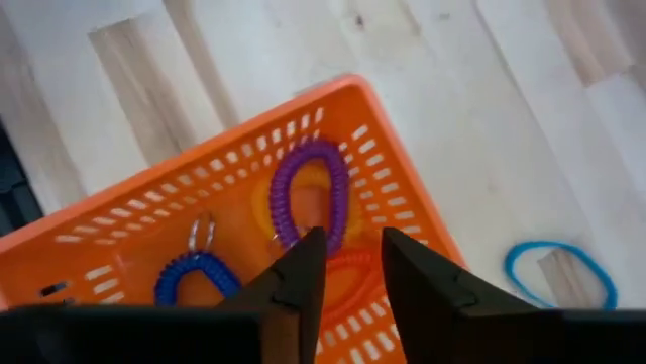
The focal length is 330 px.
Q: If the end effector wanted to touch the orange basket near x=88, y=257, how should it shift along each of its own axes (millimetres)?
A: left 116, then down 27, then forward 29
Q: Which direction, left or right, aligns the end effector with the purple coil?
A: left
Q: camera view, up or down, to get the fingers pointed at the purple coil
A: up
